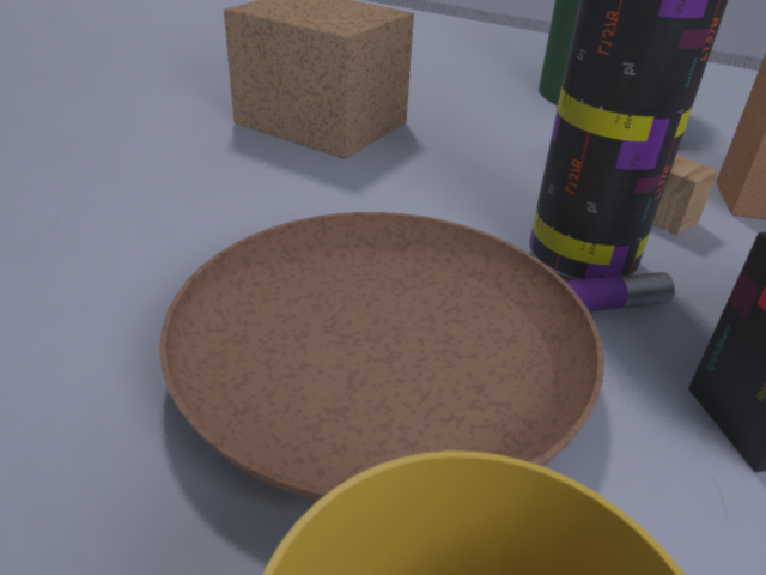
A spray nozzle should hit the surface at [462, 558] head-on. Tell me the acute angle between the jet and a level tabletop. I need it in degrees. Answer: 1 deg
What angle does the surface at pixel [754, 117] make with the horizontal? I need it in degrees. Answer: 90 deg
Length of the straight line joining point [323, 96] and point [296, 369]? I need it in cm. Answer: 20 centimetres
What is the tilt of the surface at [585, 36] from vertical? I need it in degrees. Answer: 0 deg
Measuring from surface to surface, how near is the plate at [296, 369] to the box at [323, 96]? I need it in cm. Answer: 10 centimetres
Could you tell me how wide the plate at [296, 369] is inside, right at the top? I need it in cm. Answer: 16 centimetres
